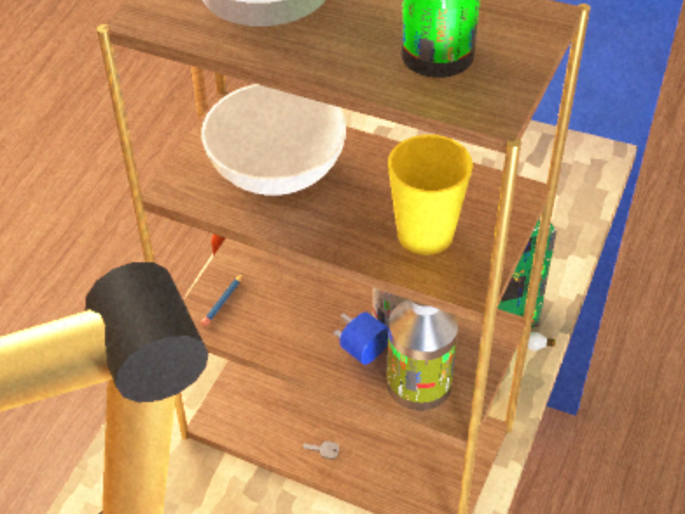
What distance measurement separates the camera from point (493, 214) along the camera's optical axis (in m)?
1.116

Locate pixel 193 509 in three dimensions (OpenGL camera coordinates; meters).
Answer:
(-0.181, -0.306, -1.389)

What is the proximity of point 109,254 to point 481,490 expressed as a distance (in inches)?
57.26

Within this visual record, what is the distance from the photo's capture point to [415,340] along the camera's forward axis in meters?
1.139

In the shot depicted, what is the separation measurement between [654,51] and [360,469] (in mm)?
735

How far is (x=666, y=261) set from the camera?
2.613 metres

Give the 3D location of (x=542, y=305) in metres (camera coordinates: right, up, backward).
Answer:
(0.261, -0.063, -1.537)

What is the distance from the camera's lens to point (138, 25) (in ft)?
3.215

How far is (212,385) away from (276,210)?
1.496 ft

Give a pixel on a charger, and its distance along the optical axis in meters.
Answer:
[362,336], 1.233 meters

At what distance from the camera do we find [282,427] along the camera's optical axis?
1.450 metres

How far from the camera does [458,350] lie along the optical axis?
126.9 centimetres

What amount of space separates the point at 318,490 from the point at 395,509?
98 mm

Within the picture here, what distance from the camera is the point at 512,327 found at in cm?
128.9

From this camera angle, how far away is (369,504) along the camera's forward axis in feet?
4.523
